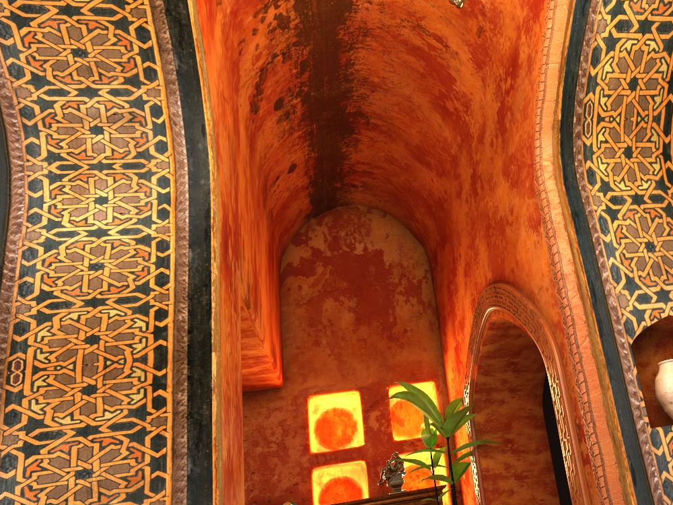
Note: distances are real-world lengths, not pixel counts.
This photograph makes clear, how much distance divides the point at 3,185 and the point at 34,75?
592 millimetres

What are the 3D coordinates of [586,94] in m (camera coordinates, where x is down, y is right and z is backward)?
(-1.05, 1.60, -3.58)

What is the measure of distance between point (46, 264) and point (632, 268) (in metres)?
3.28

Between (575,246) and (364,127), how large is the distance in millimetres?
3838

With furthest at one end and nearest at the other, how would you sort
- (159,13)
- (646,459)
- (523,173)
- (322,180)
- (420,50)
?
(322,180), (420,50), (523,173), (159,13), (646,459)

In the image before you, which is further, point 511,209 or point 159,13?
point 511,209

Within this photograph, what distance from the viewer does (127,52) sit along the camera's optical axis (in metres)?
3.43

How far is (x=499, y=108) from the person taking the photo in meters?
4.64

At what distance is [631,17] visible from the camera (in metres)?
3.39

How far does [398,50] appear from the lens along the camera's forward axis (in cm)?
556

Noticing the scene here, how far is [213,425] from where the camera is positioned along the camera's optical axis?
301cm

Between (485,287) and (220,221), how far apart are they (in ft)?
9.10

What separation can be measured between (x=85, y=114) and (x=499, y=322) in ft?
11.8

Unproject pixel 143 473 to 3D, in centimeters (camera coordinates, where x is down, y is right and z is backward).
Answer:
(105, -88, -293)

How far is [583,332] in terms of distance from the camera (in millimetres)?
3178

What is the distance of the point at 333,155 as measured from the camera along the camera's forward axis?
7.21m

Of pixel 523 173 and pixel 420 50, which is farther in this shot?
pixel 420 50

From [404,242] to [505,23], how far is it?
4.26m

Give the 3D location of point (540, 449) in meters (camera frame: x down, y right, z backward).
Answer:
(2.16, 2.23, -5.86)

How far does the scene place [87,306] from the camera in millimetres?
3265

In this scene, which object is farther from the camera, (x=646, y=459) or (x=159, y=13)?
(x=159, y=13)

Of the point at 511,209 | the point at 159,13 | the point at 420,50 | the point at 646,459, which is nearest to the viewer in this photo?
the point at 646,459

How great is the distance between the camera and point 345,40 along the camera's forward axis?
555cm
